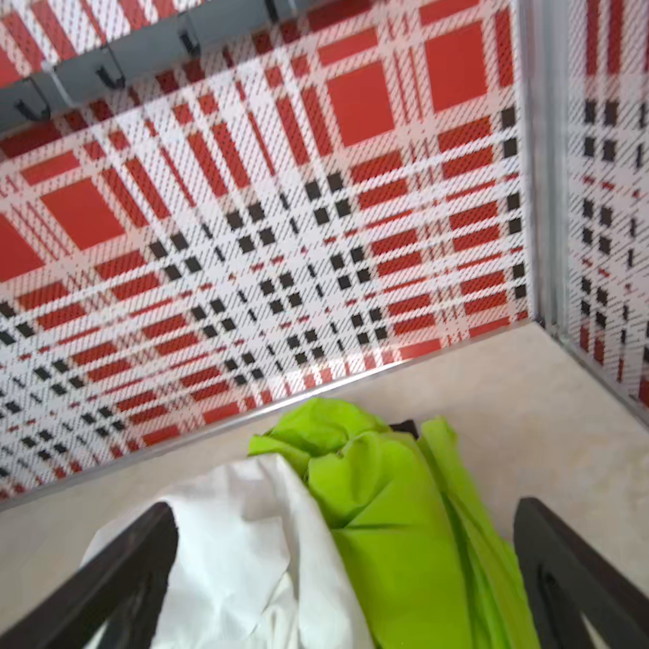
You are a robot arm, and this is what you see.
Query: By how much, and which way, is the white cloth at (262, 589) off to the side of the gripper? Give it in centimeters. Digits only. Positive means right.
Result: -5.4
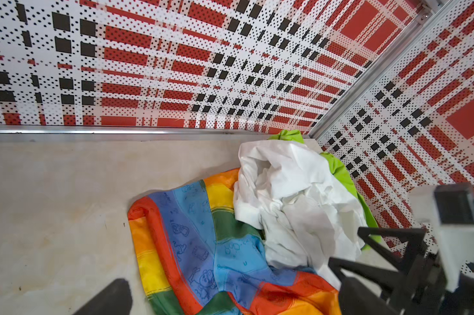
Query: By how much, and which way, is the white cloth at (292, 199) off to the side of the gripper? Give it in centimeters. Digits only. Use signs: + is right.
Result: 10.6
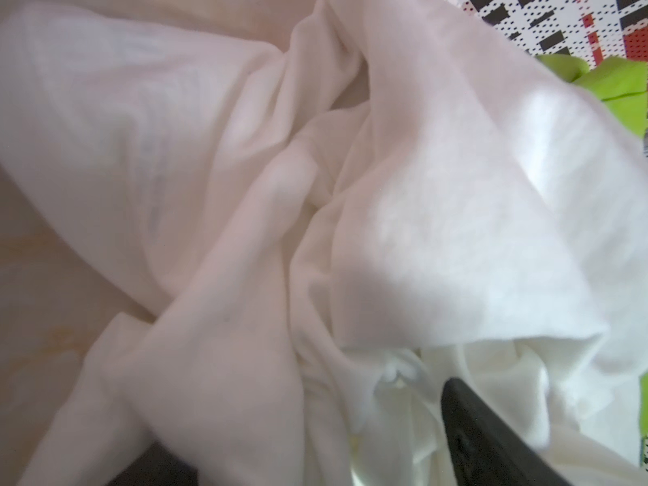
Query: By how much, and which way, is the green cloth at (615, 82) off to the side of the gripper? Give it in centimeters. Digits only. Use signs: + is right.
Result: 15.1
